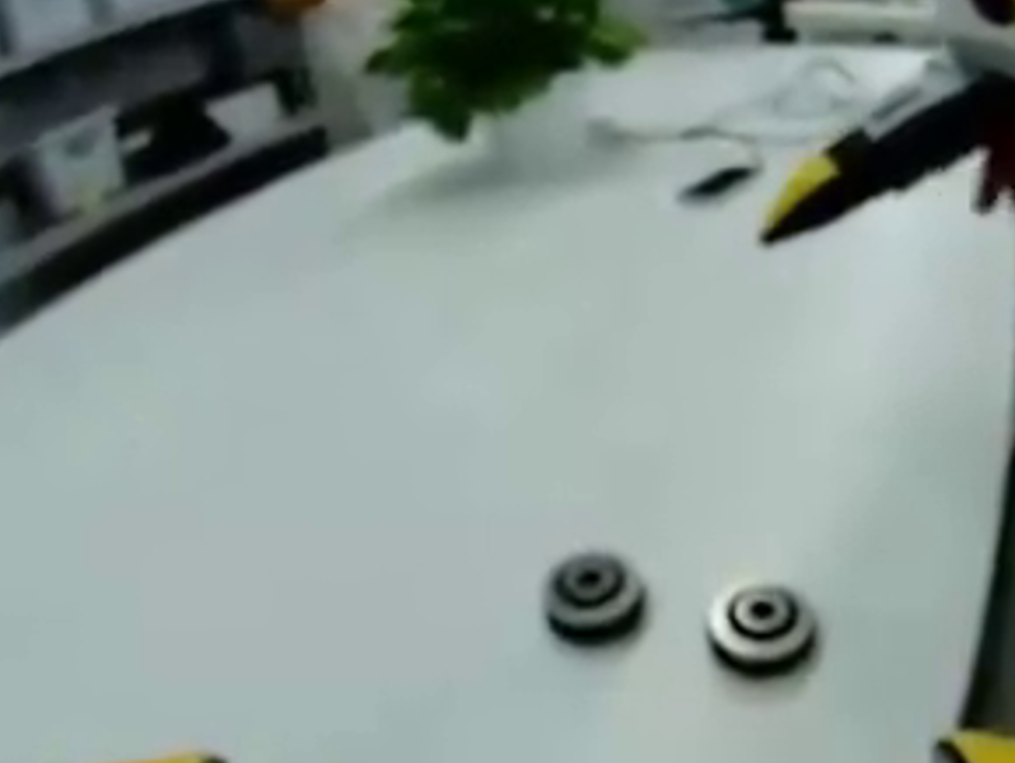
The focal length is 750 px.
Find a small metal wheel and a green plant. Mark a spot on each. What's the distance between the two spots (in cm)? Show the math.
Small metal wheel: at (593, 603), depth ~ 30.1 cm
Green plant: at (498, 26), depth ~ 78.9 cm
Gap across the image ~ 54.6 cm
Depth gap = 78.9 - 30.1 = 48.8 cm
Total distance = sqrt(gap across the image**2 + depth gap**2) = sqrt(54.6**2 + 48.8**2) = 73.2 cm
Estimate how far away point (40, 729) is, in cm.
28.8
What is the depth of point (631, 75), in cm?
151.2
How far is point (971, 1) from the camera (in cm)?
22.7
